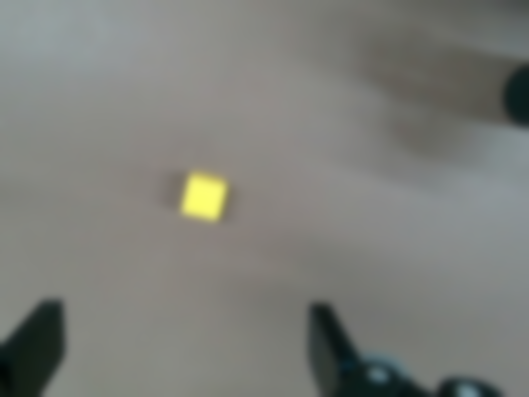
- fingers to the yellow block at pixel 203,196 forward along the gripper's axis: 15.0 inches
